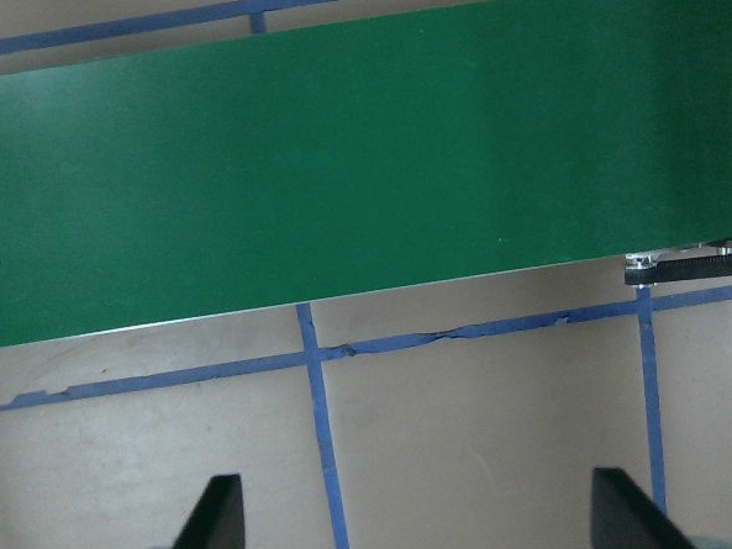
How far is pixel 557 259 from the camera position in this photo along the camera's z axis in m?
0.327

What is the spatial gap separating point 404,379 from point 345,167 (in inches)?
6.56

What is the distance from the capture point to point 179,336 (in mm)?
404

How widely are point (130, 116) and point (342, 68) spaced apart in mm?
121

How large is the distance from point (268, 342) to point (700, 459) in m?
0.331

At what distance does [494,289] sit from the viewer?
0.402 metres

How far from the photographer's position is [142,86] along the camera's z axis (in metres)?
0.317

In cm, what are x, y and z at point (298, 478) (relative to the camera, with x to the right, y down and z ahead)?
(-5.0, 14.9, 41.9)

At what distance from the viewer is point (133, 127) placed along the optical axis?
31.9cm

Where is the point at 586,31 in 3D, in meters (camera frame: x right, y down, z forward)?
(0.123, -0.136, 0.317)

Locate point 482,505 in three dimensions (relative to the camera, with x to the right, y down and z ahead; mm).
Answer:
(86, 172, 423)

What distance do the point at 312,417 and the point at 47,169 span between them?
233 millimetres

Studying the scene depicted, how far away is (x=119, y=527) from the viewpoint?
422 mm

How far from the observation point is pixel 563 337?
408 mm

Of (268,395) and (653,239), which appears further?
(268,395)

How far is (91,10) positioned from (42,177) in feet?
0.430

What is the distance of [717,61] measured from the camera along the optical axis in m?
0.320

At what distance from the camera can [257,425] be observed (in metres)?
0.413

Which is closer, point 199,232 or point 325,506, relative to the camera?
point 199,232

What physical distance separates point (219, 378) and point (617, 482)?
12.67 inches

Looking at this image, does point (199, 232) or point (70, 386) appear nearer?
point (199, 232)
